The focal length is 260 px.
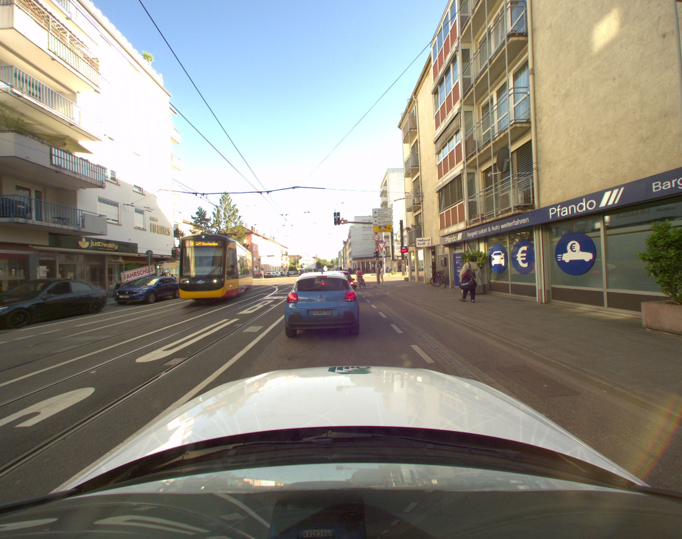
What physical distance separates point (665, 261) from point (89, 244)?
24226mm

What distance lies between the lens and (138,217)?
66.9 feet

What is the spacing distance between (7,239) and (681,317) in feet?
73.7

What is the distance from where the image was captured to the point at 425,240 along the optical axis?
1745 centimetres

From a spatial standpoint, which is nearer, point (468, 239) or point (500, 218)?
point (500, 218)

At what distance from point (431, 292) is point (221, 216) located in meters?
55.7

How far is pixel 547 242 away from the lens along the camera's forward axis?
26.1ft

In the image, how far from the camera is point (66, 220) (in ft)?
50.8

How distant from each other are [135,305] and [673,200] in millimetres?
21367

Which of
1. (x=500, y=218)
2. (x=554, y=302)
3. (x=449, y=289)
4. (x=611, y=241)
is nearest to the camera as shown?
(x=611, y=241)

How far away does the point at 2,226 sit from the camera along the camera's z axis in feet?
39.6

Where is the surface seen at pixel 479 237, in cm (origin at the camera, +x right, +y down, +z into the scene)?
(628, -143, 1168)

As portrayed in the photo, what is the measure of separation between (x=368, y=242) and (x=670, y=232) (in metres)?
70.1

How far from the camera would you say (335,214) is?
2311cm

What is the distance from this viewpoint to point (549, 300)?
7.98m

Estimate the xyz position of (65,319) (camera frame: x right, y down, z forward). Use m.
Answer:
(-11.18, 2.00, 10.90)

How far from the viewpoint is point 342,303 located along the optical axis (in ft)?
18.8

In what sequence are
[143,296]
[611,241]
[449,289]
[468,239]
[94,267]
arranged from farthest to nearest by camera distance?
[94,267] → [143,296] → [449,289] → [468,239] → [611,241]

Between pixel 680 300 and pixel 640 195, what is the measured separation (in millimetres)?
2045

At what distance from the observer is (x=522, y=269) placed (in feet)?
30.0

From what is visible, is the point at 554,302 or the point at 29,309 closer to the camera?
the point at 554,302

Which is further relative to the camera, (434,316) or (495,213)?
(495,213)

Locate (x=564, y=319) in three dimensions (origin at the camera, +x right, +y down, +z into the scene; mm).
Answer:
(5060, 1124, 5800)
